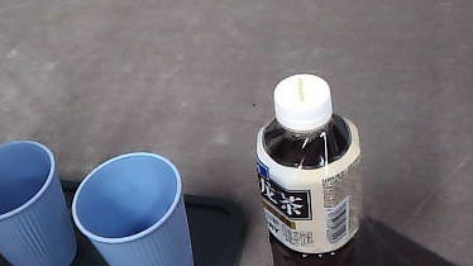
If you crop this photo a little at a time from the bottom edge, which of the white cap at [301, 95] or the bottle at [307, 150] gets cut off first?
the bottle
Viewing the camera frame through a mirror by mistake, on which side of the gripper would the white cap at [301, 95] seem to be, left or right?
left
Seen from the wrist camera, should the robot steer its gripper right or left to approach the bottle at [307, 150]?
right
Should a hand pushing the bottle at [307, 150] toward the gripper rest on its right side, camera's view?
yes
